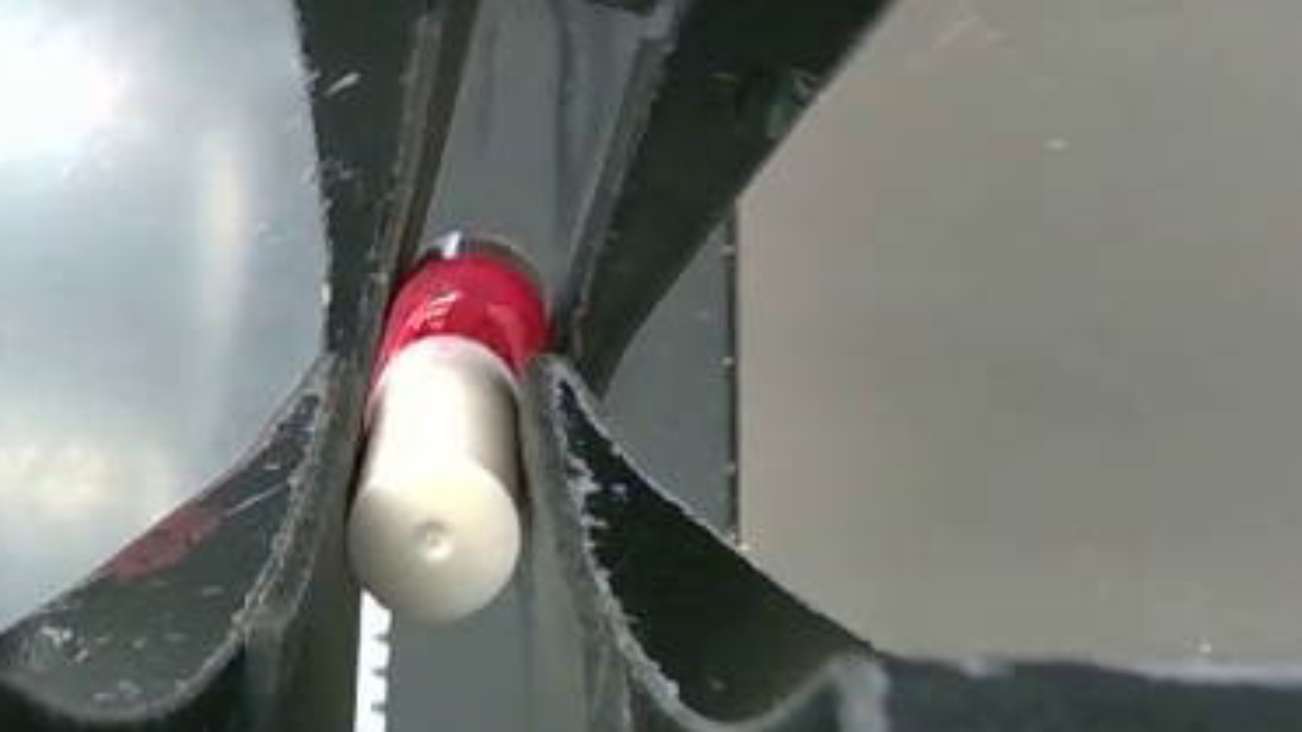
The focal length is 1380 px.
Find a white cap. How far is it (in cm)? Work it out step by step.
Position in the image: (439, 471)
Opposite edges: (362, 479), (516, 479)
Size in pixels = 516 - 362 = 154 px
True size ~ 1.3 cm
Distance from the camera = focal length * true size / size in pixels = 1380 * 1.3 / 154 = 11.6 cm
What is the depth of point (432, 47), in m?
0.152
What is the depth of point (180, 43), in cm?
55.1
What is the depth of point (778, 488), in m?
0.431
